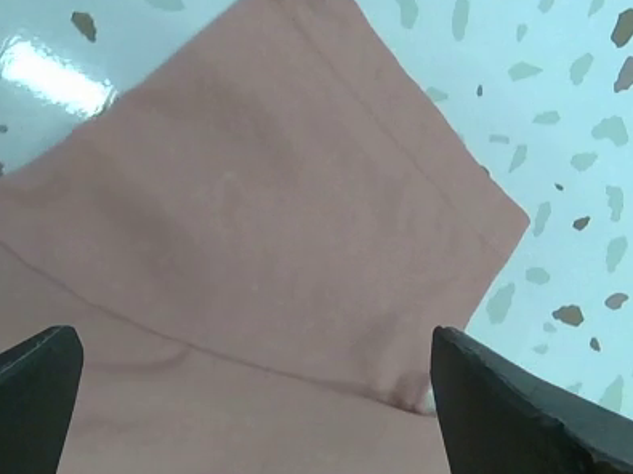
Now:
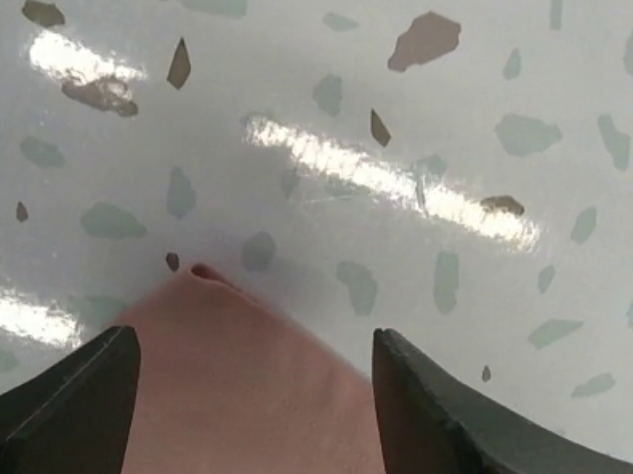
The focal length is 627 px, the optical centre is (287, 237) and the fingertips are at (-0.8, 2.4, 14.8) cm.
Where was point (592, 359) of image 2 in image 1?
[545, 97]
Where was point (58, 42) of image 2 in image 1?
out of view
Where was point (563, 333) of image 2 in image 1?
[529, 74]
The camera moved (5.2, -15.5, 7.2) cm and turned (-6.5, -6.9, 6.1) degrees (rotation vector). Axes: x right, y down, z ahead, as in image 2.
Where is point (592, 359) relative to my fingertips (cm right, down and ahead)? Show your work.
Same point in image 1: (545, 97)
Lens distortion: small
With the camera's turn undone = (545, 97) rotated by (6.5, 6.9, -6.1) degrees = (627, -25)
Disparity in y = -25 - 359 = -384 px
Pixels from centre = -25 - 237 = -262 px
Depth = (focal length · move down - pixels from centre · move ahead) / disparity = (627 · (-15.5) - (-262) · 7.2) / (-384) = (-9718.5 - (-1886.4)) / (-384) = -7832.1 / (-384) = 20.4 cm
Right of the camera = (x - centre x) · depth / focal length = (592 - 287) · 20.4 / 627 = 9.9 cm
Down from the camera = (y - centre y) · depth / focal length = (359 - 237) · 20.4 / 627 = 4.0 cm
From the fingertips = (right, down, depth) - fingertips = (9.9, 4.0, 20.4) - (-0.8, 2.4, 14.8) = (10.7, 1.6, 5.6) cm
Between the fingers? no
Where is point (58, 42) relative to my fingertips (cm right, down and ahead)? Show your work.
Same point in image 1: out of view, so can't triangulate
Depth by eye ≈ 15.9 cm
Right of the camera = (x - centre x) · depth / focal length = (58 - 287) · 15.9 / 627 = -5.8 cm
Down from the camera = (y - centre y) · depth / focal length = (42 - 237) · 15.9 / 627 = -4.9 cm
From the fingertips = (right, down, depth) - fingertips = (-5.8, -4.9, 15.9) - (-0.8, 2.4, 14.8) = (-5.0, -7.3, 1.1) cm
Between the fingers? no
